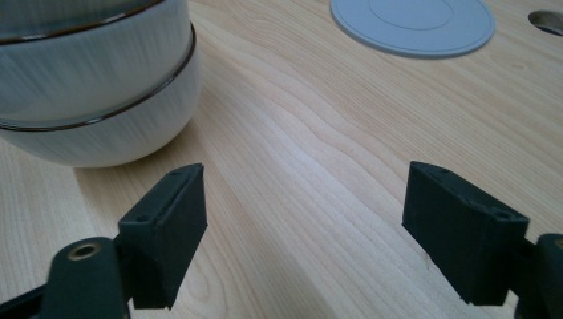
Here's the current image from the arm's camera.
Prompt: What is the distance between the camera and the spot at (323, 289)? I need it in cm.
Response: Maybe 14.6 cm.

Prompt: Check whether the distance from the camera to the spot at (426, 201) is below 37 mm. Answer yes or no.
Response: No

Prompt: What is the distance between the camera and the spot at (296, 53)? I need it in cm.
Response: Estimated at 25.6 cm.

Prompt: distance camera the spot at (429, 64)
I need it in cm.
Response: It's 24.9 cm away.

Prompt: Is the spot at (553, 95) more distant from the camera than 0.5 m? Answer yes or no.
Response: No

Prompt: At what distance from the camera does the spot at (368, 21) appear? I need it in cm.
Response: Approximately 27.8 cm.

